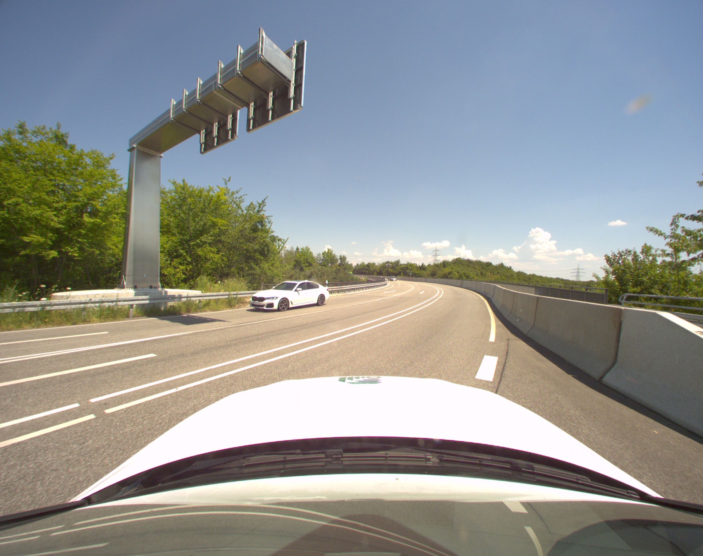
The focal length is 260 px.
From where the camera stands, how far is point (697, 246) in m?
7.05

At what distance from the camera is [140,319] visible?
35.5ft

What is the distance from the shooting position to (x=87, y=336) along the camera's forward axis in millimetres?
7473

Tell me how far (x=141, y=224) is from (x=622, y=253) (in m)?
22.9

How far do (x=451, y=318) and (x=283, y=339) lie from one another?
6.93 meters

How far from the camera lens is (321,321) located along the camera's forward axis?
9.91 metres

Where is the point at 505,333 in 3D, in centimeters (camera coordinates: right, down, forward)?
(439, 164, 772)

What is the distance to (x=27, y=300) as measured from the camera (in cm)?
925

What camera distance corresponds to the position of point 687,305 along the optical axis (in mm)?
8146

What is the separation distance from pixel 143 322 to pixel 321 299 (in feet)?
26.8

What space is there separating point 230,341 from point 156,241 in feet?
31.7

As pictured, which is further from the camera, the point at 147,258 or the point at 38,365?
the point at 147,258

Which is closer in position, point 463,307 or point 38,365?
point 38,365

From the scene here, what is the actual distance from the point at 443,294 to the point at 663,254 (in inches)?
671

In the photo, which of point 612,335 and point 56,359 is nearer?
point 612,335

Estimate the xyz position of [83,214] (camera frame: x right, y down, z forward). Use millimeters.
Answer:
(-12935, -2890, 12449)

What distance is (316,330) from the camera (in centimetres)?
801

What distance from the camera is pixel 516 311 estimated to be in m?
9.85

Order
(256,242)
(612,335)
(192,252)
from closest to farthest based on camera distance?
(612,335)
(192,252)
(256,242)

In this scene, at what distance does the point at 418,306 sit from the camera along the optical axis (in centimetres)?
1517

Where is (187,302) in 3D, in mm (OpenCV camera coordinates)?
(-7933, 1178, 12358)

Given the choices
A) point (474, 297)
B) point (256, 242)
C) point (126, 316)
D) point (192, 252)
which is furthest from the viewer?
point (474, 297)

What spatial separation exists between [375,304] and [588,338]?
39.6 feet
